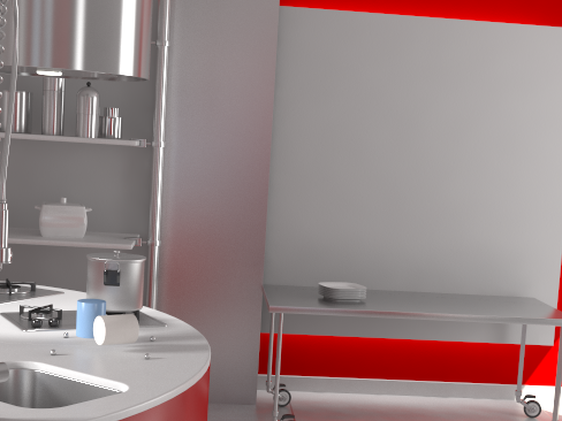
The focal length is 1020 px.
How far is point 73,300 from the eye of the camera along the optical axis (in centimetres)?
357

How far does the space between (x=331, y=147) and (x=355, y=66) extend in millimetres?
464

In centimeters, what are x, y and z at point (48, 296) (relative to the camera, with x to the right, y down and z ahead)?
(-82, 30, 363)

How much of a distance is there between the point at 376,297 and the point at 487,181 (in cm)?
97

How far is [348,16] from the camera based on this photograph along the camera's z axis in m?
5.62

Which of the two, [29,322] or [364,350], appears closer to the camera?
[29,322]

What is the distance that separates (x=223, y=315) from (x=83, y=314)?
2801 mm

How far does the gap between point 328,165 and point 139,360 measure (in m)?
3.11

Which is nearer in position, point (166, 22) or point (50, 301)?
point (50, 301)

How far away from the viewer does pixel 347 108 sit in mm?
5652

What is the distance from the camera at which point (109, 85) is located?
18.2ft

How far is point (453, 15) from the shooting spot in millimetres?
5953

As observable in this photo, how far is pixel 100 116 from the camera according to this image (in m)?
5.25

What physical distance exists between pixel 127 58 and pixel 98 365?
1.05 m

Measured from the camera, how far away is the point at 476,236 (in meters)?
5.75

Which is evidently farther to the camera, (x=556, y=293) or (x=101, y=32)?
(x=556, y=293)

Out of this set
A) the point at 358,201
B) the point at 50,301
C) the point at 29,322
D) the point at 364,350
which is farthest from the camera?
the point at 364,350

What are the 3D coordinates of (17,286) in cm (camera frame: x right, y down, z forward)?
(-94, 27, 365)

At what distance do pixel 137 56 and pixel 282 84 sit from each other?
7.93 ft

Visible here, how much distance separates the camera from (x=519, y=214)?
5.76 m

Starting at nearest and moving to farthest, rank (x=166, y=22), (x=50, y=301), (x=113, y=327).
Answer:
(x=113, y=327) → (x=50, y=301) → (x=166, y=22)

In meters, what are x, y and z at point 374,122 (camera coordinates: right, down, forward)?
(0.52, -0.49, 5.67)

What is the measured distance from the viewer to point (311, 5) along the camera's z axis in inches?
232
